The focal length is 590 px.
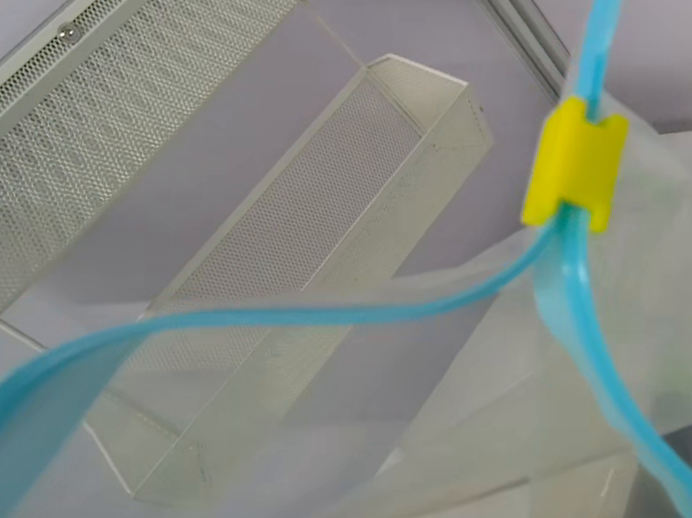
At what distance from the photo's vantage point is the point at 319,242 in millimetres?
530

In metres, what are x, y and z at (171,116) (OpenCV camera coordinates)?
(-0.102, -0.084, 0.402)

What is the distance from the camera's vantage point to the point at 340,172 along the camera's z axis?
529mm

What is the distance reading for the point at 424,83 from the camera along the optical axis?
0.46m

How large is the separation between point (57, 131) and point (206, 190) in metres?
0.15

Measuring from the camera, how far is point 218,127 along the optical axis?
20.22 inches

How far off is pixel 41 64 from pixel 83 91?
0.447ft

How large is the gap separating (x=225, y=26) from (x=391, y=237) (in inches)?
6.48

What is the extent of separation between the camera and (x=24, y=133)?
1.189 ft

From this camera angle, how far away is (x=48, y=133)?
369 mm

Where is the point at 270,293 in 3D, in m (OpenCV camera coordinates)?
(-0.056, 0.026, 0.523)

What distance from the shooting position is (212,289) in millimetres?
513

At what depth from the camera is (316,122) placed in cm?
52.2

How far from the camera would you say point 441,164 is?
424 mm

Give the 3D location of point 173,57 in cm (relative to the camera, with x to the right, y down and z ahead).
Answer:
(-9.7, -11.3, 38.4)
